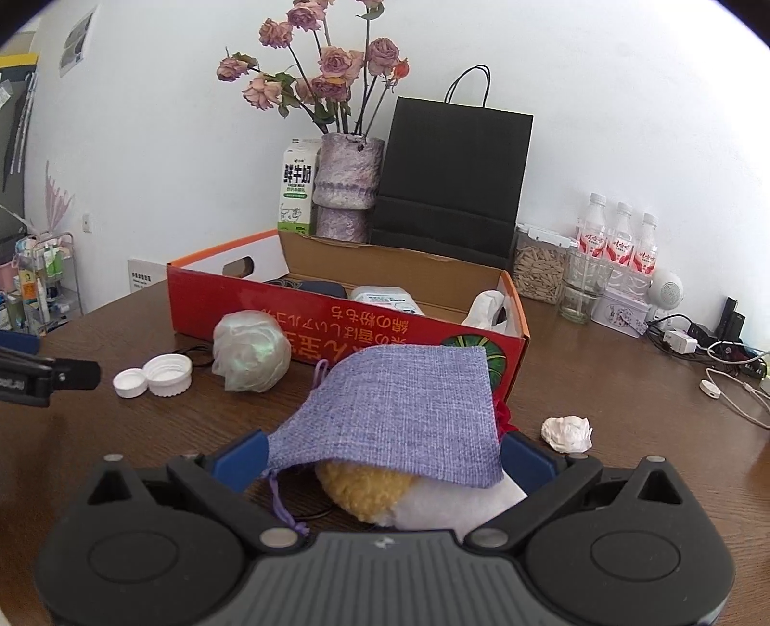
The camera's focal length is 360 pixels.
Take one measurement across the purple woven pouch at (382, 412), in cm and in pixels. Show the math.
True size ≈ 10.2 cm
Edges: (299, 409), (494, 418)
Size in the image = √((494 − 299)² + (418 − 409)²) = 195 px
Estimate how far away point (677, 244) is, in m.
0.548
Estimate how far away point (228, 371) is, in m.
0.239
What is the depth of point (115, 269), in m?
1.109
